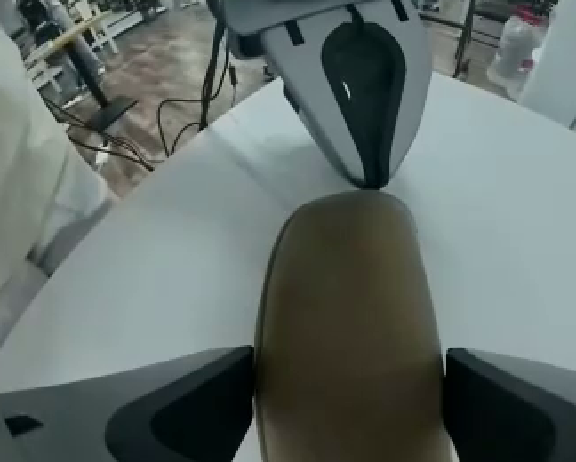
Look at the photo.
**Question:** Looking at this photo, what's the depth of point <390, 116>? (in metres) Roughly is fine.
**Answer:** 0.14

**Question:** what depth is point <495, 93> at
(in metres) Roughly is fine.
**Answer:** 1.27

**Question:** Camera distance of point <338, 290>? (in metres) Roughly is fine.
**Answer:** 0.09

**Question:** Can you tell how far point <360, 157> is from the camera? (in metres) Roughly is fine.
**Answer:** 0.14

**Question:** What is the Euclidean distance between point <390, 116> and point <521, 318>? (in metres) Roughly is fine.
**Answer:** 0.15

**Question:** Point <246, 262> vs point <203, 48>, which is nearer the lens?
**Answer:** point <246, 262>

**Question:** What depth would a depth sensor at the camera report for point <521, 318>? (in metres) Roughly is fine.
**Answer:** 0.12

